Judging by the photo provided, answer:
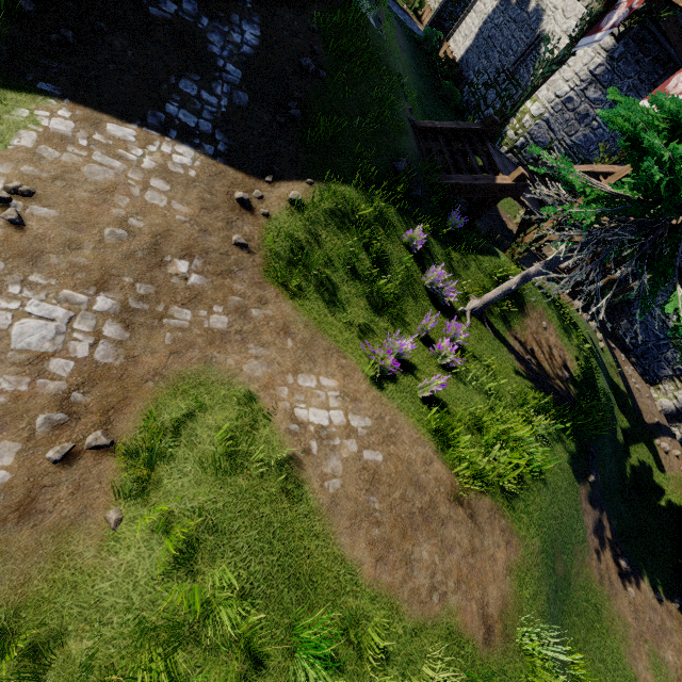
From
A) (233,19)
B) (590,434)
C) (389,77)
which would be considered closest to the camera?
(233,19)

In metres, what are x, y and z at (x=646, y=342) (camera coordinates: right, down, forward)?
(14.32, 0.07, 15.99)

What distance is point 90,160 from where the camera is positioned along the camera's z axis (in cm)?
536

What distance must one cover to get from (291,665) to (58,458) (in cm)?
339

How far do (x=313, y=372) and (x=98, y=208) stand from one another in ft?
13.6

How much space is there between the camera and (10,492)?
3.55 meters

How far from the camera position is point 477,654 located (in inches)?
180

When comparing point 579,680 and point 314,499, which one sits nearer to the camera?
point 314,499

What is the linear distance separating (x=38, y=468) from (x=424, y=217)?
30.4 feet

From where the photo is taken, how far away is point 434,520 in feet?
17.0

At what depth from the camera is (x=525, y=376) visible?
377 inches

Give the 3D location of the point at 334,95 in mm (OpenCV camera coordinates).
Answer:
(-167, -5914, 8211)

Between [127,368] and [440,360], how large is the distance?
5.88 meters

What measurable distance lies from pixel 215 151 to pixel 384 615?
8161mm

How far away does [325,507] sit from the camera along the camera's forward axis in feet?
14.9

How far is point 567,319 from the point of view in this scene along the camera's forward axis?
1149cm

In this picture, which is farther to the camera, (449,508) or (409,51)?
(409,51)

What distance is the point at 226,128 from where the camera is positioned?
698cm

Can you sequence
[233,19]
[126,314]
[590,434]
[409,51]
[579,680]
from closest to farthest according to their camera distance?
[126,314], [579,680], [233,19], [590,434], [409,51]

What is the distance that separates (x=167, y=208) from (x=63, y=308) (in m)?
2.33

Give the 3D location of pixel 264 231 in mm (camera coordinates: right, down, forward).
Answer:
(-1526, -2187, 6828)

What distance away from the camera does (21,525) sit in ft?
11.5

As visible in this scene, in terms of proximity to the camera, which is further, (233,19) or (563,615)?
(233,19)
